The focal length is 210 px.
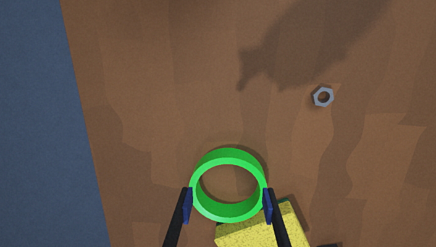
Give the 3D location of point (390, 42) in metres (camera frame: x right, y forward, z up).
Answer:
(0.170, 0.196, 0.080)

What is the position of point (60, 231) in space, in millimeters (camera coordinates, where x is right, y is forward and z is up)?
(-888, 1224, -615)

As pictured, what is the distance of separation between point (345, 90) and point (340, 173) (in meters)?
0.104

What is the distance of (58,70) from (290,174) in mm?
1040

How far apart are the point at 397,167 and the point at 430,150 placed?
0.128 feet

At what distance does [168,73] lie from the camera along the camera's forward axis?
22.5cm

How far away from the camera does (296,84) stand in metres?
0.217

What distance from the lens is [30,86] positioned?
0.943 meters

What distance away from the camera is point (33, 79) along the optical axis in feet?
3.057

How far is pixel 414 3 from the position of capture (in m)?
0.184

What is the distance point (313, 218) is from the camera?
27.3cm

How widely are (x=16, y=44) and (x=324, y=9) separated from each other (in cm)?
116.6

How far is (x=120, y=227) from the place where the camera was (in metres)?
0.304

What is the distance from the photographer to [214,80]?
0.223 metres

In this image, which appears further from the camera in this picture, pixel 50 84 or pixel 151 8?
pixel 50 84

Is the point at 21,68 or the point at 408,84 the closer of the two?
the point at 408,84

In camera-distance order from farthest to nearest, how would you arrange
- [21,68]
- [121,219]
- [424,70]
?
[21,68], [121,219], [424,70]
